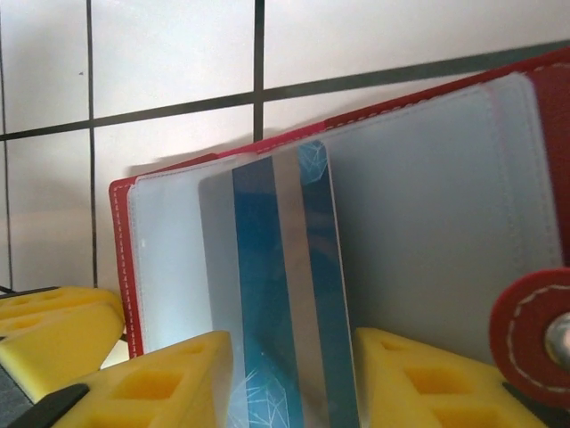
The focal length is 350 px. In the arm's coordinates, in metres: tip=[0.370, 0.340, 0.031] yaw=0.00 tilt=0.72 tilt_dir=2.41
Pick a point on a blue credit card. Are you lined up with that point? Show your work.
Blue credit card: pixel (285, 295)
Where the gripper would land if lowered vertically: (292, 347)
Gap right in the picture ~ 0.000 m
Gap up in the picture ~ 0.014 m
Picture right, in the arm's axes = (cos(yaw), sin(yaw)) = (cos(0.00), sin(0.00)) = (1.000, 0.000)
Picture up, in the arm's axes = (-sin(yaw), cos(yaw)) = (0.000, 1.000)
Move = gap right * picture right + gap up * picture up = 0.000 * (1.000, 0.000) + 0.014 * (0.000, 1.000) = (0.000, 0.014) m
New position = tip + move = (0.370, 0.340) + (0.000, 0.014) = (0.370, 0.354) m
Distance to move = sqrt(0.000**2 + 0.014**2) = 0.014 m
Lined up (within 0.02 m)? 0.014 < 0.02, so yes
